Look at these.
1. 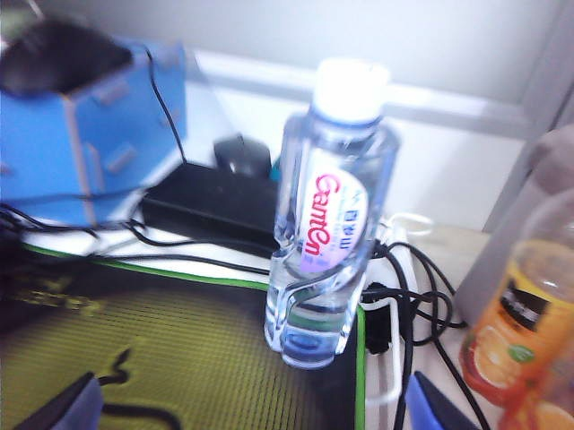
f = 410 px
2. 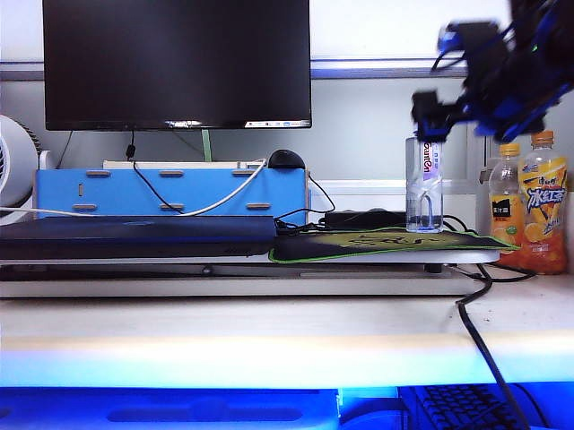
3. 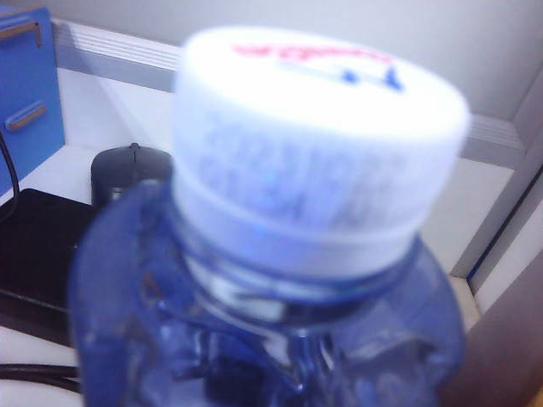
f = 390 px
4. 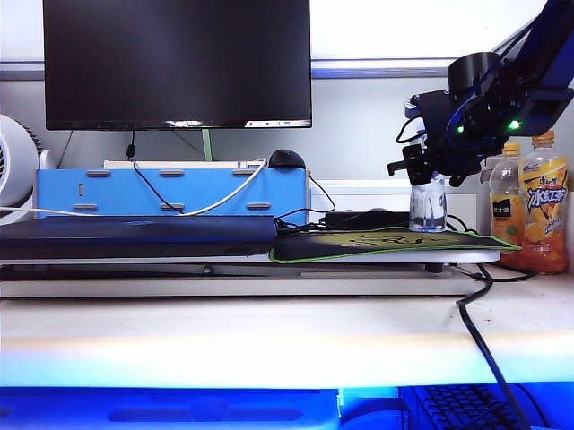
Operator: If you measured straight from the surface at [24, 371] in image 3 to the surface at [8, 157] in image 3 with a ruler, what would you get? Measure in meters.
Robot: Around 0.12 meters
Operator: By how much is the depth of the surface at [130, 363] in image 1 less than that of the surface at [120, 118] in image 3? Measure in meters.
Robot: 0.09 meters
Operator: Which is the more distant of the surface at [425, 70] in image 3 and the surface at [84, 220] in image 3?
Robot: The surface at [425, 70] in image 3
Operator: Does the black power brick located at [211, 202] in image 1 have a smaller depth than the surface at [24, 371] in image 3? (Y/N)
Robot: N
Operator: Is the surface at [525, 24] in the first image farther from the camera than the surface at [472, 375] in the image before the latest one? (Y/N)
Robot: Y
